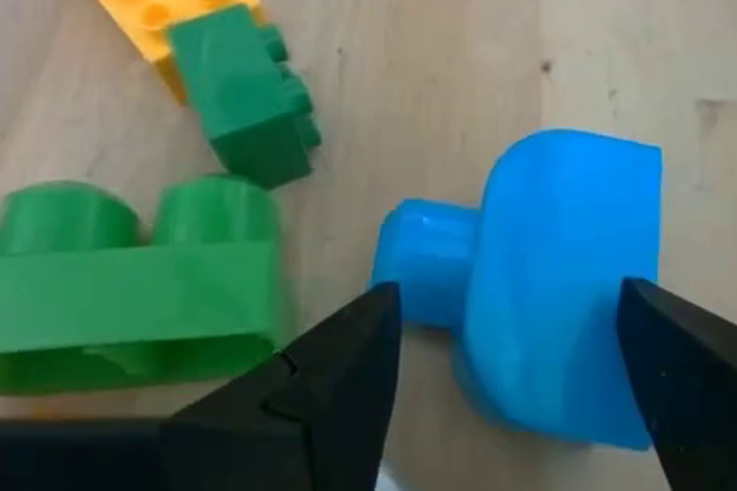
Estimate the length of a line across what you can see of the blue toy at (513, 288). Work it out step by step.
True span ~ 5.1 cm
Edges: (507, 421), (521, 138)
Apparent span = sqrt((521 - 507)**2 + (421 - 138)**2) = 283 px
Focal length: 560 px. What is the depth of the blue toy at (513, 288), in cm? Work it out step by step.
Distance = focal length * true span / apparent span = 560 * 5.1 / 283 = 10.1 cm
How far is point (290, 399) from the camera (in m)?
0.061
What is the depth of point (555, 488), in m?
0.115
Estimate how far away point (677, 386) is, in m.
0.082
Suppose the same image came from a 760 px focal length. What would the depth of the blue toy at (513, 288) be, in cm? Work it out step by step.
Distance = focal length * true span / apparent span = 760 * 5.1 / 283 = 13.7 cm
